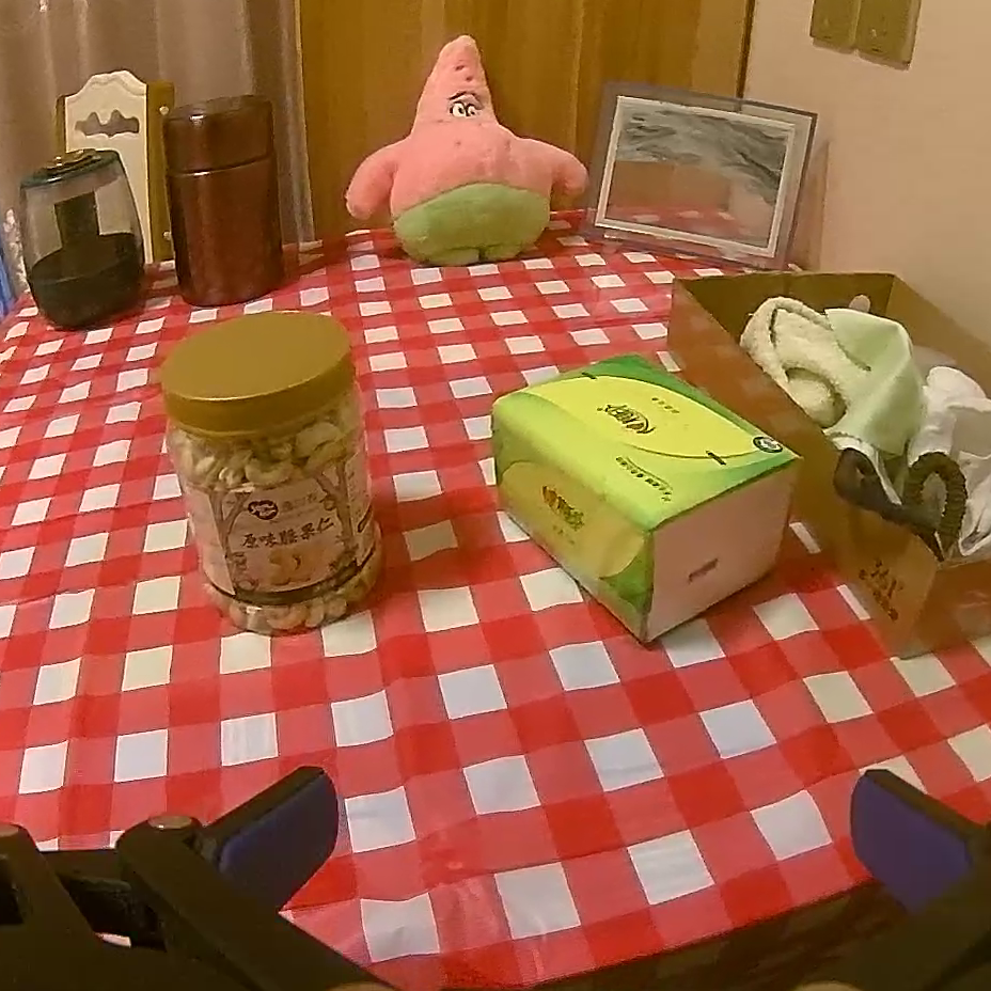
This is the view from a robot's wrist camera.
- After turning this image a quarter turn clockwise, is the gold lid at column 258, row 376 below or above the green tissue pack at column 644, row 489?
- Above.
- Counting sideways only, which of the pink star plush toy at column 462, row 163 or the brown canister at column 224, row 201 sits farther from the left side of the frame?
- The pink star plush toy.
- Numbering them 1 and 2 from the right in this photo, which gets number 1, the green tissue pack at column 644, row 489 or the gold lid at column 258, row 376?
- The green tissue pack.
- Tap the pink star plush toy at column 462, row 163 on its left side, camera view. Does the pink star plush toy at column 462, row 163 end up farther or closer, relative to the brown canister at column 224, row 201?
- Farther.
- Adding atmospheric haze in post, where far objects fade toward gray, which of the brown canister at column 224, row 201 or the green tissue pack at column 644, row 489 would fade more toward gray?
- The brown canister.
